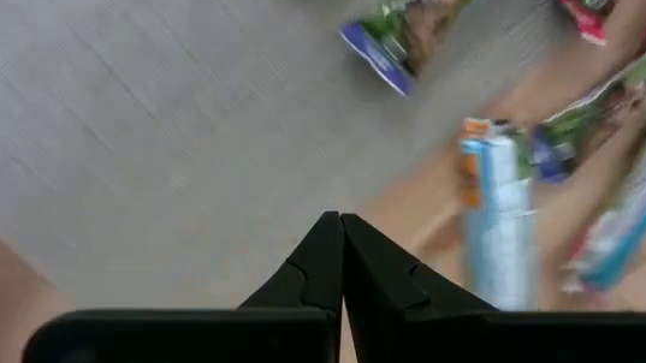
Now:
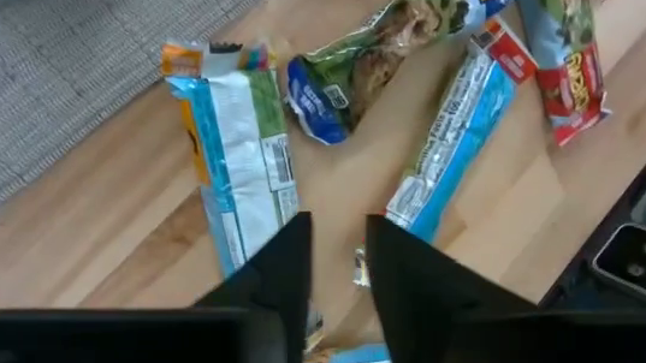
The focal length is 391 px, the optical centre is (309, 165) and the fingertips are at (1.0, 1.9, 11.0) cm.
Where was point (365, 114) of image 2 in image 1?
[582, 163]
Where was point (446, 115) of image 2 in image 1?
out of view
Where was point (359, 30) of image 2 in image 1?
[582, 103]
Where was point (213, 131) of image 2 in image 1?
[490, 174]
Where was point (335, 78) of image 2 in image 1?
[566, 139]
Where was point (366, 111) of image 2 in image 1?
[584, 161]
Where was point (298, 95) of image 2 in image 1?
[538, 150]
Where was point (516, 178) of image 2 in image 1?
out of view
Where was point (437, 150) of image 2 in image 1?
[640, 192]
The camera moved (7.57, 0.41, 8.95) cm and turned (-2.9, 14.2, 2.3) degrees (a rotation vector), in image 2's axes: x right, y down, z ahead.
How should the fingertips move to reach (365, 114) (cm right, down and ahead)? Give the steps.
In image 1: (582, 163)
Lens distortion: small
With the camera's turn undone = (582, 163) rotated by (2.9, -14.2, -2.3) degrees = (457, 137)
Parallax in x = 457 − 365 = 92 px
Pixels from centre = 457 − 309 = 148 px
Depth = (focal length × move right − pixels from centre × move ahead) / parallax = (391 × 7.57 − 148 × 8.95) / 92 = (2959.87 − 1324.6) / 92 = 1635.27 / 92 = 17.8 cm
Right of the camera = (x − centre x) × depth / focal length = (365 − 309) × 17.8 / 391 = 2.5 cm
Down from the camera = (y − centre y) × depth / focal length = (114 − 165) × 17.8 / 391 = -2.3 cm
Offset = (right, down, depth) − fingertips = (2.5, -2.3, 17.8) − (1.0, 1.9, 11.0) = (1.5, -4.2, 6.8) cm
Between the fingers? no
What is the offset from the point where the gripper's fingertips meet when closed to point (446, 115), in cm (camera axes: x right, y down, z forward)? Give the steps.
In image 1: out of view, so can't triangulate
Depth ≈ 18.9 cm
Right of the camera = (x − centre x) × depth / focal length = (446 − 309) × 18.9 / 391 = 6.6 cm
Down from the camera = (y − centre y) × depth / focal length = (115 − 165) × 18.9 / 391 = -2.4 cm
Offset = (right, down, depth) − fingertips = (6.6, -2.4, 18.9) − (1.0, 1.9, 11.0) = (5.6, -4.3, 7.9) cm
Between the fingers? no
